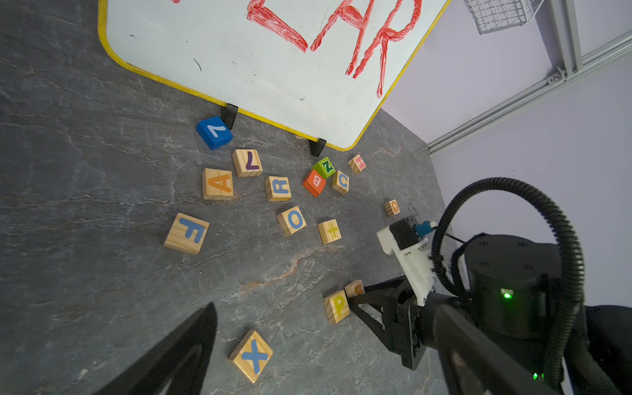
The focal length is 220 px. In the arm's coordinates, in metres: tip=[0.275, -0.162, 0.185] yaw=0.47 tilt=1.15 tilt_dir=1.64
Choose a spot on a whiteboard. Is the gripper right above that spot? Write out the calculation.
Whiteboard: pixel (224, 50)
Where the gripper would land: (198, 328)
Error right in the image ≈ -0.059 m (measured parallel to the ground, though from here the point appears right of the landing spot)
Error up in the image ≈ 0.257 m
Image right, in the arm's axes = (cos(yaw), sin(yaw)) = (cos(0.47), sin(0.47)) = (0.892, 0.453)
Image up, in the arm's axes = (-sin(yaw), cos(yaw)) = (-0.453, 0.892)
Move = error right · image right + error up · image up = -0.059 · (0.892, 0.453) + 0.257 · (-0.453, 0.892) = (-0.169, 0.203) m
Goal = tip + move = (0.275, -0.162) + (-0.169, 0.203) = (0.106, 0.041) m
Length of the move = √((-0.169)² + 0.203²) = 0.264 m
Lined up (within 0.02 m)? 0.264 ≥ 0.02, so no
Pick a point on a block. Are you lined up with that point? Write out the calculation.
Block: pixel (187, 233)
Where the gripper would land: (198, 328)
Error right in the image ≈ -0.034 m
Error up in the image ≈ 0.075 m
Image right, in the arm's axes = (cos(yaw), sin(yaw)) = (cos(0.47), sin(0.47)) = (0.892, 0.453)
Image up, in the arm's axes = (-sin(yaw), cos(yaw)) = (-0.453, 0.892)
Move = error right · image right + error up · image up = -0.034 · (0.892, 0.453) + 0.075 · (-0.453, 0.892) = (-0.064, 0.051) m
Goal = tip + move = (0.275, -0.162) + (-0.064, 0.051) = (0.211, -0.111) m
Length of the move = √((-0.064)² + 0.051²) = 0.082 m
Lined up (within 0.02 m)? 0.082 ≥ 0.02, so no
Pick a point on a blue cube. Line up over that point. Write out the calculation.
Blue cube: pixel (216, 135)
Where the gripper would land: (198, 328)
Error right in the image ≈ -0.035 m (measured parallel to the ground, though from here the point appears right of the landing spot)
Error up in the image ≈ 0.194 m
Image right, in the arm's axes = (cos(yaw), sin(yaw)) = (cos(0.47), sin(0.47)) = (0.892, 0.453)
Image up, in the arm's axes = (-sin(yaw), cos(yaw)) = (-0.453, 0.892)
Move = error right · image right + error up · image up = -0.035 · (0.892, 0.453) + 0.194 · (-0.453, 0.892) = (-0.119, 0.157) m
Goal = tip + move = (0.275, -0.162) + (-0.119, 0.157) = (0.156, -0.005) m
Length of the move = √((-0.119)² + 0.157²) = 0.197 m
Lined up already (within 0.02 m)? 0.197 ≥ 0.02, so no
